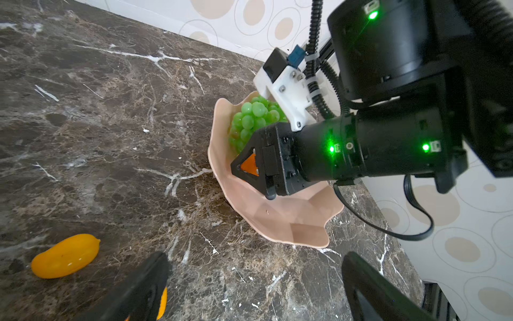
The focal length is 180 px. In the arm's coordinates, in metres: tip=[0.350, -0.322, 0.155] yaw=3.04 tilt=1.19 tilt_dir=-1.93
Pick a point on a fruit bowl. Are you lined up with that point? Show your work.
Fruit bowl: at (291, 218)
Where the gripper would land if lowered straight down: (180, 286)
Gap right in the image ≈ 0.146 m
Gap up in the image ≈ 0.086 m
Image right, in the arm's axes = (cos(yaw), sin(yaw)) = (cos(3.04), sin(3.04)) = (-0.995, 0.101)
Image up, in the arm's axes = (-sin(yaw), cos(yaw)) = (-0.101, -0.995)
Move = gap right × image right + gap up × image up = 0.146 × (-0.995, 0.101) + 0.086 × (-0.101, -0.995) = (-0.154, -0.071) m
New position = tip + move = (0.350, -0.322) + (-0.154, -0.071) = (0.196, -0.393) m
Distance to move = √((-0.154)² + (-0.071)²) = 0.170 m
Lined up (within 0.02 m)? 0.170 ≥ 0.02, so no
